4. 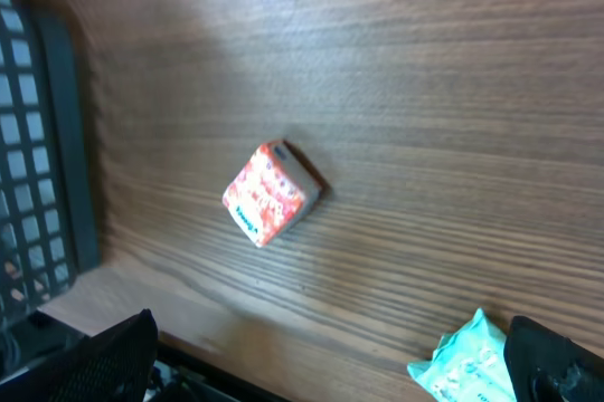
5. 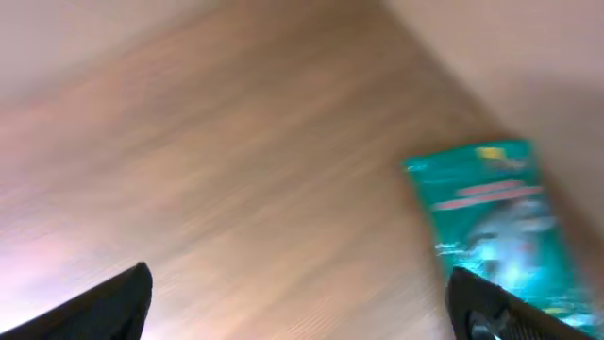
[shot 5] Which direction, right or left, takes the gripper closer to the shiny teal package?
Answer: right
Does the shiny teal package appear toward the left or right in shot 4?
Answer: right
